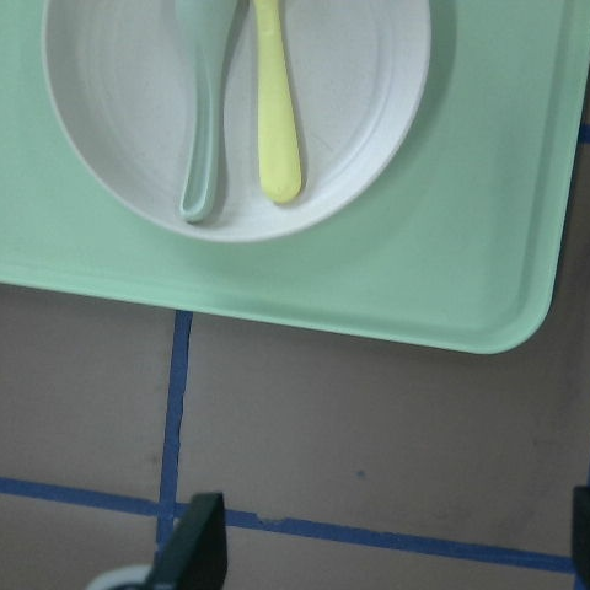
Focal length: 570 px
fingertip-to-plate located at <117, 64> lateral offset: left 14.1cm
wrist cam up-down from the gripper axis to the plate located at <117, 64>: up 16.8cm
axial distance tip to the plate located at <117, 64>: 16.6cm
